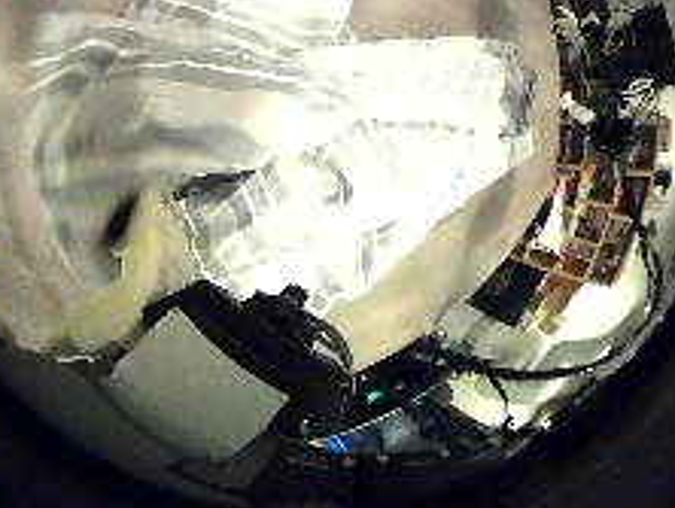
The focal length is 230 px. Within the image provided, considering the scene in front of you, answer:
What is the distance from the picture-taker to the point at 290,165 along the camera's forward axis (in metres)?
0.13

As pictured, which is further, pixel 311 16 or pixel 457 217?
pixel 457 217

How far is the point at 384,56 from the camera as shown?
12.1 cm

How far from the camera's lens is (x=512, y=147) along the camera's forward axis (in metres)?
0.32

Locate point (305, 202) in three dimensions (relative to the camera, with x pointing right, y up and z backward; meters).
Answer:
(-0.020, 0.032, -0.148)

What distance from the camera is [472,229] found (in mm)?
376

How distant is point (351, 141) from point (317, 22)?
0.303 ft

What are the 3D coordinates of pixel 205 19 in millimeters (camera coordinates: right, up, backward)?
(-87, 132, -76)

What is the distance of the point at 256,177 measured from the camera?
129mm

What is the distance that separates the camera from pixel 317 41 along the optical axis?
10.9cm

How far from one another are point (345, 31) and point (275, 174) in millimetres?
118

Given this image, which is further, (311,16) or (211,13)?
(311,16)

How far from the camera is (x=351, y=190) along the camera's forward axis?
0.16 meters

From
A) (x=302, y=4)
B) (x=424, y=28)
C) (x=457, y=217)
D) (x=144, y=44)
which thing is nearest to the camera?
(x=144, y=44)

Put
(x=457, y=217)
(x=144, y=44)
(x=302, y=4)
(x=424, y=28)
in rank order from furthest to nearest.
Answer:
(x=457, y=217) → (x=424, y=28) → (x=302, y=4) → (x=144, y=44)

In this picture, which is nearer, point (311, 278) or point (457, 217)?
point (311, 278)

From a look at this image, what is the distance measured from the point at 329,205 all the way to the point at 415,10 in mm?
219

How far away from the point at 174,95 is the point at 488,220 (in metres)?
0.47

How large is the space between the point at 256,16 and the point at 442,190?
242 millimetres

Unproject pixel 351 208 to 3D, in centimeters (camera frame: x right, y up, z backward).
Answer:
(0.9, 3.1, -16.4)

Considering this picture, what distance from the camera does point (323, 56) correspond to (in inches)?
4.08

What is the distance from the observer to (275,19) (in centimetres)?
9.3

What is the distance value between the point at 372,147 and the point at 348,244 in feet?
0.24
